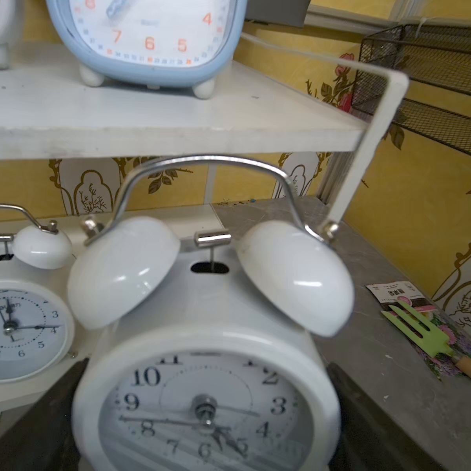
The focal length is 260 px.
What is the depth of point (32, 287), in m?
0.151
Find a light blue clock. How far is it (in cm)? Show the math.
Location: (154, 43)
Endpoints: (70, 49), (234, 49)
Size in the image = 234 - 70 = 164 px
Actual size ≈ 7.8 cm
Depth = focal length * actual size / size in the image = 260 * 7.8 / 164 = 12.4 cm
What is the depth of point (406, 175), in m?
0.611
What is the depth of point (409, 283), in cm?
54.1
